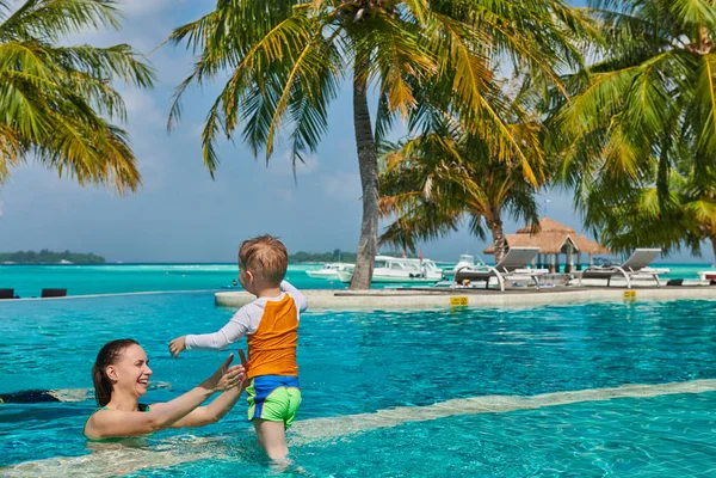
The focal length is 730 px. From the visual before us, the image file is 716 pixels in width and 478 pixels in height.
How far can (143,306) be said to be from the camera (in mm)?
16562

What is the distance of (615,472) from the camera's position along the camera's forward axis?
149 inches

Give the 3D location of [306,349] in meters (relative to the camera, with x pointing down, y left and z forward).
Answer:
(1.40, 0.66, 9.18)

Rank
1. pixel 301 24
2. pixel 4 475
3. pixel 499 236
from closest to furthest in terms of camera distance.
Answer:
pixel 4 475 → pixel 301 24 → pixel 499 236

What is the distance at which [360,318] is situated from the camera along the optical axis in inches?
503

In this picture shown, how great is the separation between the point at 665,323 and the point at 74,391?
9.55 m

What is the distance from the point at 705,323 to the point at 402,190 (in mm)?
16260

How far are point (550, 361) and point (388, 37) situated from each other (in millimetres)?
8449

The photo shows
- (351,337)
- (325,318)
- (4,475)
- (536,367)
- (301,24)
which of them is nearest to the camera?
(4,475)

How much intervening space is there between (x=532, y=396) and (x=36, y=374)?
5.05 metres

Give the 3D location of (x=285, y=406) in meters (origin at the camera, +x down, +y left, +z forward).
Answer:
(0.82, 0.35, 3.53)

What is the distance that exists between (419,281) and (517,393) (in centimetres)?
3950

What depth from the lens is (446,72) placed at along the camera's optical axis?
52.3 ft

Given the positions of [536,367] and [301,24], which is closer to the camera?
[536,367]

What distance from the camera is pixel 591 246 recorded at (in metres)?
39.7

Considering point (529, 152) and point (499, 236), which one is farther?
point (499, 236)

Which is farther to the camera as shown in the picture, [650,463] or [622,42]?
[622,42]

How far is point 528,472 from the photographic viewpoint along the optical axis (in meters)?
3.77

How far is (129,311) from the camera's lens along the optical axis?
1516 centimetres

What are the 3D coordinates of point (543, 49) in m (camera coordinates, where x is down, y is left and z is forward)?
(-4.44, -4.35, 17.02)

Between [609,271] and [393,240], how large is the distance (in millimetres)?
10600

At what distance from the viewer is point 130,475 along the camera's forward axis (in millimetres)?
3598

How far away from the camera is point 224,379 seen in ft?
11.4
